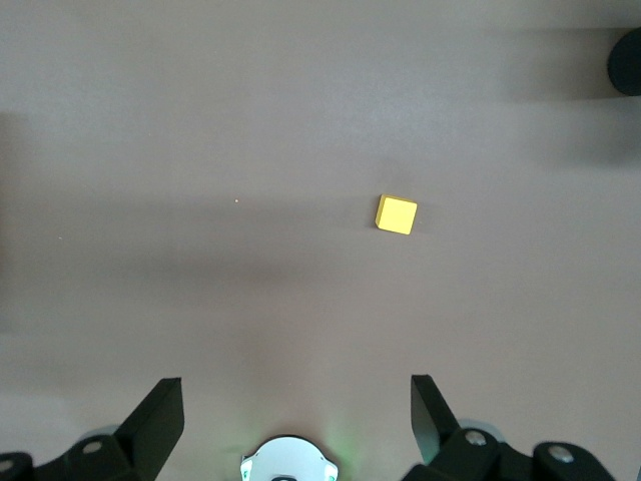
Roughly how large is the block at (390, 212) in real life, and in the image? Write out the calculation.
Actual size ≈ 5.6 cm
Edge pixels: (377, 210), (413, 218)
Apparent size = √((413 - 377)² + (218 - 210)²) = 37 px
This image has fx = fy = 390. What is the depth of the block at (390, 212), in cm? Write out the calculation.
Distance from the camera = focal length × actual size / apparent size = 390 × 5.6 / 37 = 59.0 cm
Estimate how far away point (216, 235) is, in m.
0.657
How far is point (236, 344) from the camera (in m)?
0.702
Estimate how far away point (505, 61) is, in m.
0.582
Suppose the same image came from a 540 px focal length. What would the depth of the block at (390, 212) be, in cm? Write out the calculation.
Distance from the camera = focal length × actual size / apparent size = 540 × 5.6 / 37 = 81.7 cm
